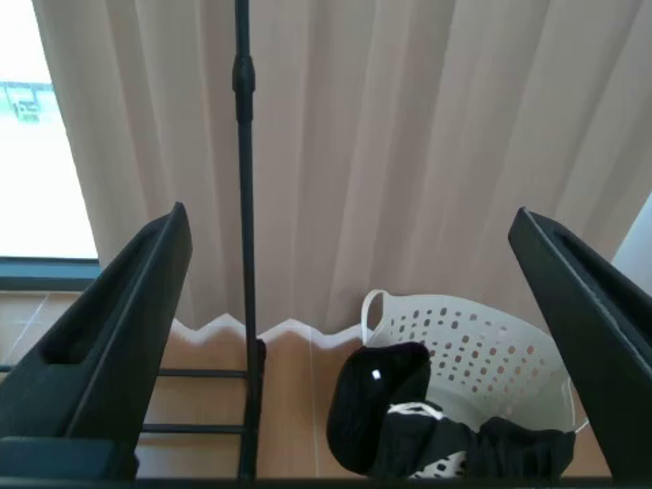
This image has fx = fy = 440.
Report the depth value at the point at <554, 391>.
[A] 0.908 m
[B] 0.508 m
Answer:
[A] 0.908 m
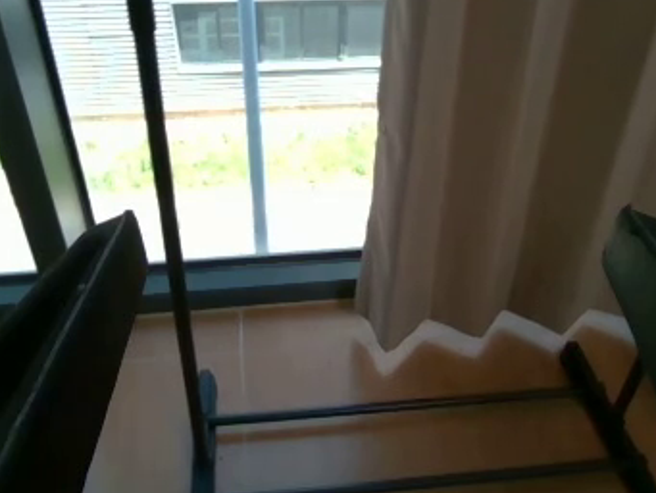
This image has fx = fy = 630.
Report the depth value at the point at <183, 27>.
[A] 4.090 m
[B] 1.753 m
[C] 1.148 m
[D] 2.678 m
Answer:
[C] 1.148 m
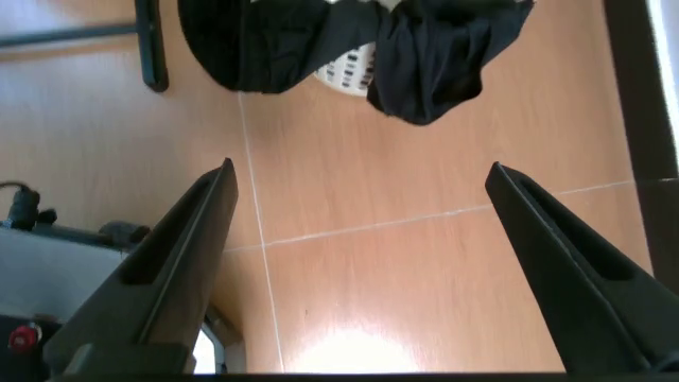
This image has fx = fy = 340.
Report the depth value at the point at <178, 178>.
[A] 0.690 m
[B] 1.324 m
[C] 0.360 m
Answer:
[A] 0.690 m
